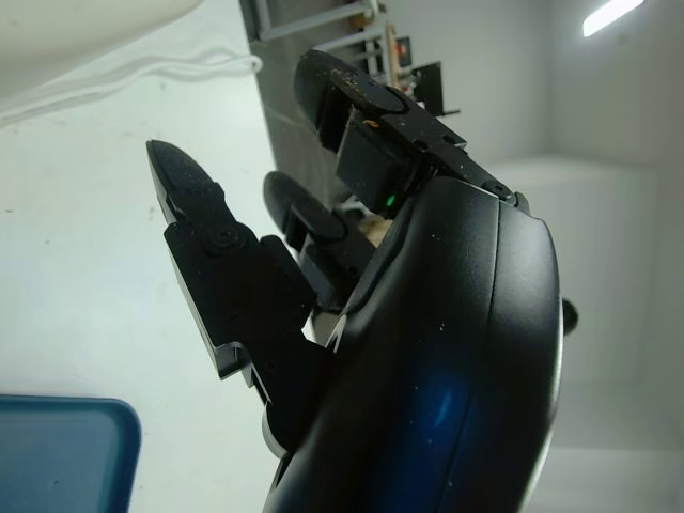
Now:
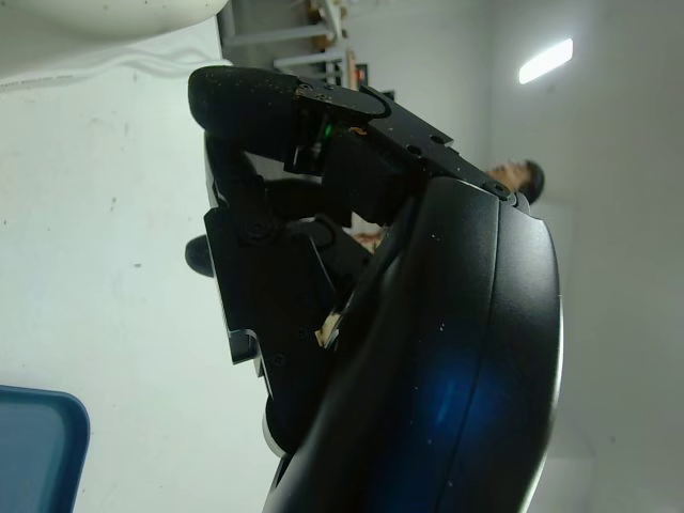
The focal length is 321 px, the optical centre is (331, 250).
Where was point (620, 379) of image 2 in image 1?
out of view
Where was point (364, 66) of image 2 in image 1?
[406, 40]
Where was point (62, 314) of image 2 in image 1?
[109, 324]
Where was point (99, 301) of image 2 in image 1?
[144, 309]
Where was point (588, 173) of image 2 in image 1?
[672, 132]
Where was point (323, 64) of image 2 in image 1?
[362, 44]
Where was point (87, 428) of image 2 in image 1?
[138, 430]
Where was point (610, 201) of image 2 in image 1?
out of view
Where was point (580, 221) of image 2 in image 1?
[665, 188]
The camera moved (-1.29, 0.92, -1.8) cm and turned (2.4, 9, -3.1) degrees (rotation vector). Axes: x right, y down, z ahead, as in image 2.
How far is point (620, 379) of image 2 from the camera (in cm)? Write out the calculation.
Match in image 1: out of view, so can't triangulate
Estimated depth ~ 230.8 cm
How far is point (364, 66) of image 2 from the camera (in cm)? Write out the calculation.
Match in image 1: (406, 40)
Lens distortion: small
Without the rotation = (406, 40) rotated by (-2.4, -9, 3.1) degrees = (363, 67)
Disparity in x = 363 - 364 = -1 px, too small to triangulate
Estimated depth ~ 294.0 cm
